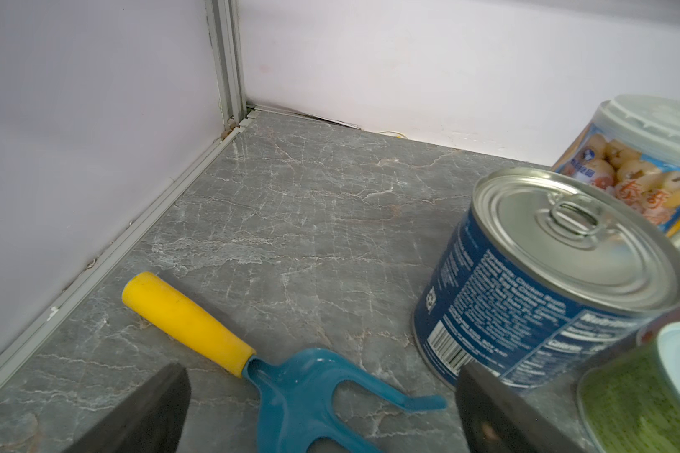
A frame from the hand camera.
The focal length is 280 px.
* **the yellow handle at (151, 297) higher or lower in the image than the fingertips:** Higher.
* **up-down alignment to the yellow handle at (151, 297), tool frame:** 4.4 cm down.
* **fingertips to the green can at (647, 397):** 17.8 cm.
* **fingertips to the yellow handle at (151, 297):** 14.8 cm.
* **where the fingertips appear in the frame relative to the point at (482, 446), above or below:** Above.
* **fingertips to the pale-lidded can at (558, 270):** 10.4 cm.
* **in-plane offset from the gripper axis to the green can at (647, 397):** 16.7 cm right, 5.3 cm down.
